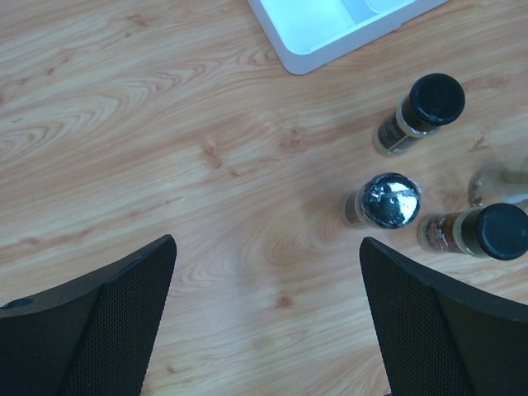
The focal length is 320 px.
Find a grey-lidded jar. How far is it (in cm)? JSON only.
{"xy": [385, 204], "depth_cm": 22.7}
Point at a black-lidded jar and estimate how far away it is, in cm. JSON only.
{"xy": [435, 102], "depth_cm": 23.7}
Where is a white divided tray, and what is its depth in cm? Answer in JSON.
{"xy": [310, 32], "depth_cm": 35.4}
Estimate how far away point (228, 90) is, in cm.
35.2
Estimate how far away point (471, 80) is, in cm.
34.7
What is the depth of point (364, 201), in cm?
23.3
